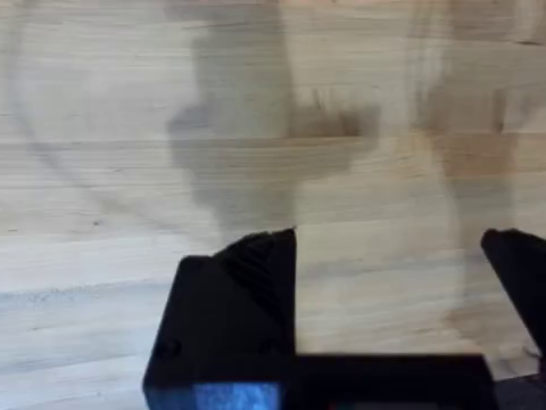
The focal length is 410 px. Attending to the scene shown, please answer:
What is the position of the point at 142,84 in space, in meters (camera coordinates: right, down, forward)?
(-0.109, -0.101, 0.355)

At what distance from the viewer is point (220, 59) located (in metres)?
0.36

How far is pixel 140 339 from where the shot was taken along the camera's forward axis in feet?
1.45

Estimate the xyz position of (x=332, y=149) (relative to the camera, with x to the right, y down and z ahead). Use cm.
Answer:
(5.9, -5.4, 40.7)

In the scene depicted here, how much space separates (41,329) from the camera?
417 millimetres

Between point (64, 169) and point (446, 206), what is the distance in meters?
0.39

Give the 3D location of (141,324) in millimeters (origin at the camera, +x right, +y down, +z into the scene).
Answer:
(-135, 123, 436)

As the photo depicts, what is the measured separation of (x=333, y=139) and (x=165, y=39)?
0.569 feet

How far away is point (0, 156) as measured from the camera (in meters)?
0.35

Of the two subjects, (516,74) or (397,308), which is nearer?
(516,74)

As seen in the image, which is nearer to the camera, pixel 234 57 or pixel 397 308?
pixel 234 57

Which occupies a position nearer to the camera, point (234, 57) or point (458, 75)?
point (234, 57)

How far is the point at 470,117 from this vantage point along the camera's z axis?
1.386 feet

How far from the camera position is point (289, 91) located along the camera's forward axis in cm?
37.9

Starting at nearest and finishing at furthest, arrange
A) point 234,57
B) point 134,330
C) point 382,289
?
point 234,57, point 134,330, point 382,289

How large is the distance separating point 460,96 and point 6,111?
1.345 feet

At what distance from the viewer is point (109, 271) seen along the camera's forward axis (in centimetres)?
40.8

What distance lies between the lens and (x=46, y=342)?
1.387ft

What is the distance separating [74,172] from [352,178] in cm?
25.8

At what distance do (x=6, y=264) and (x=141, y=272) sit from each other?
4.55 inches

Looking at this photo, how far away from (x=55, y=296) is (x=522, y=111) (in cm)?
51.2

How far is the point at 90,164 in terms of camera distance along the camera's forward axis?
370 mm

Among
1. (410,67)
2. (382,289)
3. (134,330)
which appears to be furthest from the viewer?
(382,289)
